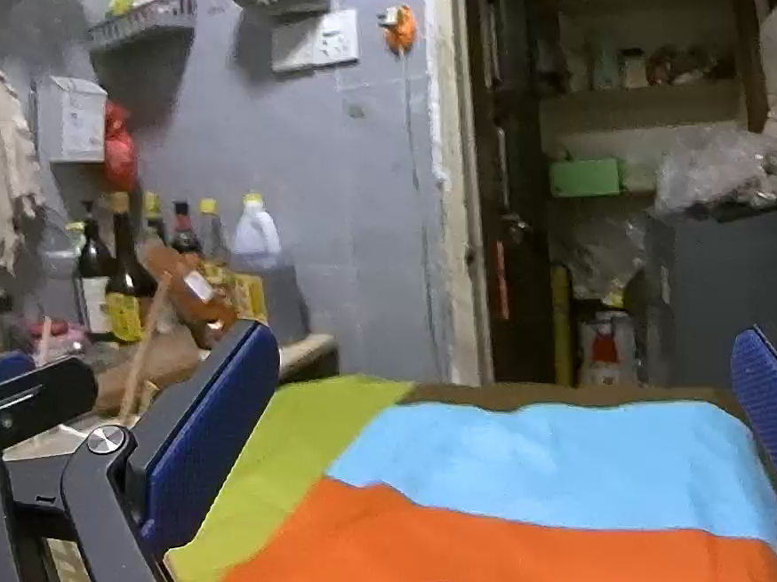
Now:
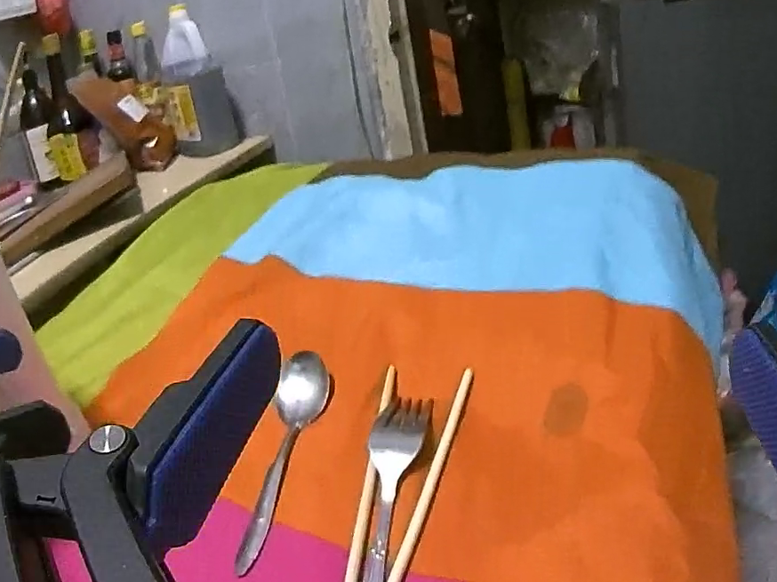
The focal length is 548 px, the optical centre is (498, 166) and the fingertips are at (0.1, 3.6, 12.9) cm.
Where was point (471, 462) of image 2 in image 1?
out of view
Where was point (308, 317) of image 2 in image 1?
[429, 548]
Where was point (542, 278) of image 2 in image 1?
[646, 518]
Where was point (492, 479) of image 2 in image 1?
out of view
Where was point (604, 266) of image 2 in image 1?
[700, 505]
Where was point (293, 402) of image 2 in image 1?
out of view
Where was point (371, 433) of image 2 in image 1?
out of view
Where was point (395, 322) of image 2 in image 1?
[515, 555]
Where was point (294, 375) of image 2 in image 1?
out of view
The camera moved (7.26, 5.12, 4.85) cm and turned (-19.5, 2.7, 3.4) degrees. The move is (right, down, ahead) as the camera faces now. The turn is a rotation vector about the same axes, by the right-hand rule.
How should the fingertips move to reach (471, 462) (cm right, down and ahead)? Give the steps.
In image 1: out of view, so can't triangulate
Estimated depth ≈ 21.8 cm
Right of the camera ≈ -1.2 cm
Down from the camera ≈ 13.2 cm
From the fingertips = (right, down, depth) - fingertips = (-1.2, 13.2, 21.8) - (0.1, 3.6, 12.9) = (-1.3, 9.6, 8.9) cm
Between the fingers? no
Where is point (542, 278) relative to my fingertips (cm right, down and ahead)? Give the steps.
In image 1: (646, 518)
Lens distortion: too large to triangulate
Estimated depth ≈ 34.0 cm
Right of the camera ≈ 2.8 cm
Down from the camera ≈ 7.1 cm
From the fingertips = (right, down, depth) - fingertips = (2.8, 7.1, 34.0) - (0.1, 3.6, 12.9) = (2.7, 3.5, 21.1) cm
Between the fingers? no
